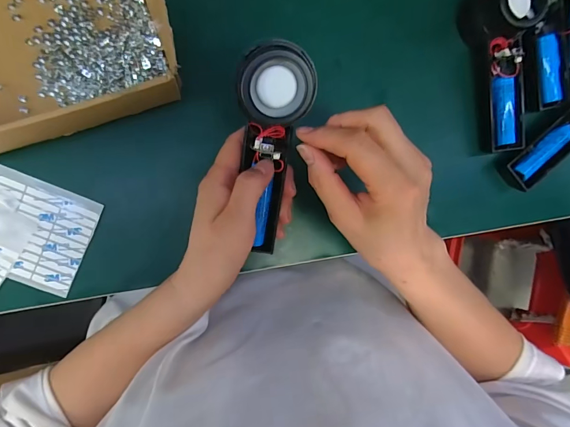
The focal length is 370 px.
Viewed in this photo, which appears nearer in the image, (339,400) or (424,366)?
(339,400)

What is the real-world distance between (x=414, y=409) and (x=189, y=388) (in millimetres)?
144

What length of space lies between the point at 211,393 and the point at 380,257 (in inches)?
5.95

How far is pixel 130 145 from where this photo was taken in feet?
1.086

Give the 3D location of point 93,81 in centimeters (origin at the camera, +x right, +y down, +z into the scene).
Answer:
(-17.2, -11.9, 31.8)

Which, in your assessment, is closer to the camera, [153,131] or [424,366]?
[424,366]

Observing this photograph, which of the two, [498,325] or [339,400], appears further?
[498,325]

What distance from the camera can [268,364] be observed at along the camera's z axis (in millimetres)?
263

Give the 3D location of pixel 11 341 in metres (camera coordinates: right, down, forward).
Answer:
(-0.795, 0.372, 1.009)

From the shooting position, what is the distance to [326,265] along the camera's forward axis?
40.5cm

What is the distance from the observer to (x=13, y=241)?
0.313 meters

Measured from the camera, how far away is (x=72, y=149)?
32.2 centimetres

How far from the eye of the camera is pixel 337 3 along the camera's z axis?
375 mm

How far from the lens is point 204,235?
26.3 cm

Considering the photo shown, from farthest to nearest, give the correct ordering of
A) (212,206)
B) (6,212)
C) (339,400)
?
(6,212), (212,206), (339,400)

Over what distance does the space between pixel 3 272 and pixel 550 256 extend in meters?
0.905

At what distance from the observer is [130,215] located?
13.15 inches

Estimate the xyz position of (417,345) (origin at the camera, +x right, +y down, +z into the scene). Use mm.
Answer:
(103, 104, 299)

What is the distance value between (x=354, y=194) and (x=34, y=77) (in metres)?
0.294

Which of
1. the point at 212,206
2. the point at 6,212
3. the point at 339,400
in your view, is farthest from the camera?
the point at 6,212

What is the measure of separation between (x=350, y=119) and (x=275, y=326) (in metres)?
0.176

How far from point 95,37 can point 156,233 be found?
0.186 meters

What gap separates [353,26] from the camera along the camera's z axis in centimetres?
38.2
